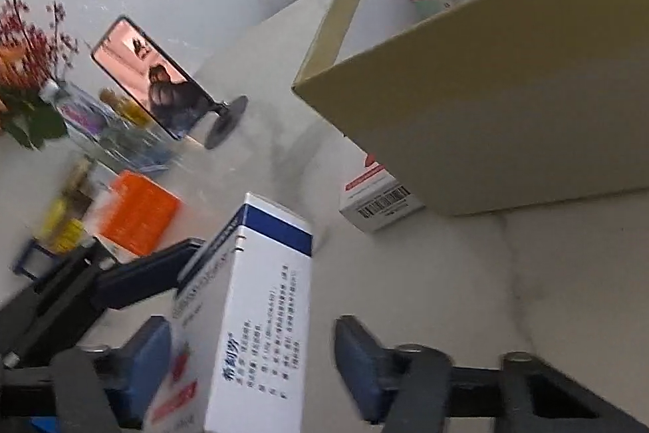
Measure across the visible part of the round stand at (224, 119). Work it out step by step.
Physical size ≈ 8.3 cm
Edges: (208, 149), (237, 97)
Apparent size = √((237 − 208)² + (149 − 97)²) = 60 px
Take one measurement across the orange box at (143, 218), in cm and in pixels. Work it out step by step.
Physical size ≈ 7.7 cm
Edges: (111, 199), (164, 230)
Apparent size = √((164 − 111)² + (230 − 199)²) = 61 px
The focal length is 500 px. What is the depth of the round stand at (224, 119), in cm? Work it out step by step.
Depth = focal length × physical size ÷ apparent size = 500 × 8.3 ÷ 60 = 69.2 cm
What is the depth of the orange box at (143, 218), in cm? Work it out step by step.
Depth = focal length × physical size ÷ apparent size = 500 × 7.7 ÷ 61 = 63.1 cm
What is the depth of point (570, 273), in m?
0.183
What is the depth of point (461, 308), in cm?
22.4
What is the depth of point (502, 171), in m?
0.201
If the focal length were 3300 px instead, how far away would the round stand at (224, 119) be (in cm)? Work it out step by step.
Depth = focal length × physical size ÷ apparent size = 3300 × 8.3 ÷ 60 = 456.5 cm
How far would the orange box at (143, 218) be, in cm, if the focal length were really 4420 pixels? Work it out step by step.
Depth = focal length × physical size ÷ apparent size = 4420 × 7.7 ÷ 61 = 557.9 cm
